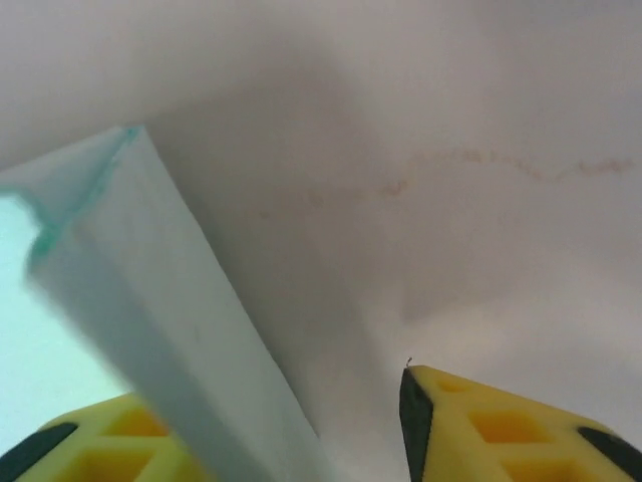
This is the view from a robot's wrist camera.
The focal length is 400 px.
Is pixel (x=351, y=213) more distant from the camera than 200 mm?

no

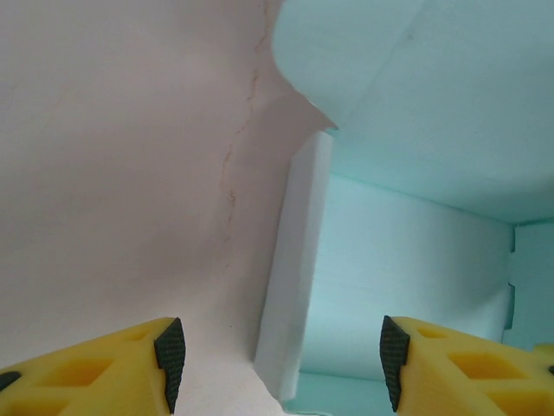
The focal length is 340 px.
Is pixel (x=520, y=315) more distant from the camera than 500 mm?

no

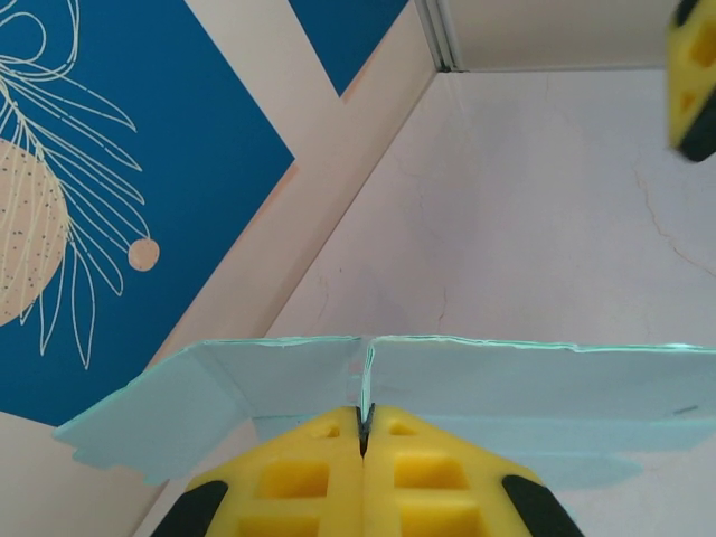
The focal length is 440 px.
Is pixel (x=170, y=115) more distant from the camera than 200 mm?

yes

